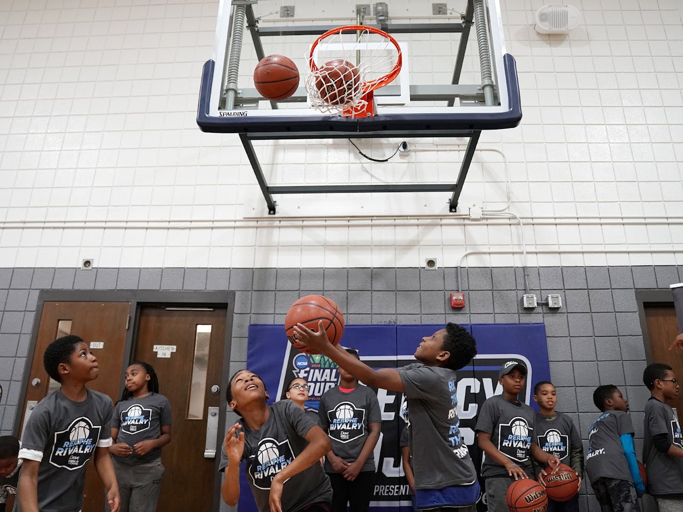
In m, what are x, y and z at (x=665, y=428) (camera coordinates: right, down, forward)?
(2.51, 1.34, 4.10)

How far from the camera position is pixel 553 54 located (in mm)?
6264

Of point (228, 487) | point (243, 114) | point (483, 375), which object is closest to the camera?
point (228, 487)

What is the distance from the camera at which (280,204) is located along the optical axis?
5.74 m

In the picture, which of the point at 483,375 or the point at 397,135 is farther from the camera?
the point at 483,375

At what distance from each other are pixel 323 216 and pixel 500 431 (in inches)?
108

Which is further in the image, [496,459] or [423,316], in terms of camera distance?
[423,316]

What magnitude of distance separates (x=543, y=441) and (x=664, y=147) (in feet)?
12.0

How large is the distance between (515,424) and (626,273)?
2303 mm

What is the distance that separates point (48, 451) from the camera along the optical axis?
289 cm

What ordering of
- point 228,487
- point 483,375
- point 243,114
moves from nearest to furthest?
point 228,487
point 243,114
point 483,375

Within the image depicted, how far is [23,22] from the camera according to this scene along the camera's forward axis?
668 centimetres

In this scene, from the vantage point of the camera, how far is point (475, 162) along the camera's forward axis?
19.2ft

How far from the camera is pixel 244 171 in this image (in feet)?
19.4

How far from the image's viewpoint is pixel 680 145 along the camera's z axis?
5.87m

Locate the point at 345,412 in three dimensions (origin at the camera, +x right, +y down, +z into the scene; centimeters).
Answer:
(4, 129, 436)

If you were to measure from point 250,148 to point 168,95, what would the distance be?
2113 mm

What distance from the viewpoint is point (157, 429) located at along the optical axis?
438 cm

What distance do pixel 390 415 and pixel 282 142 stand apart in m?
3.21

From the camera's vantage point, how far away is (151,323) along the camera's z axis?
5.46 m

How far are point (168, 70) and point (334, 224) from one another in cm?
285

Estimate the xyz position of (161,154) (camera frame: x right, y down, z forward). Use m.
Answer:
(-2.04, -1.15, 5.99)

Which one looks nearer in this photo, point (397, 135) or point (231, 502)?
point (231, 502)
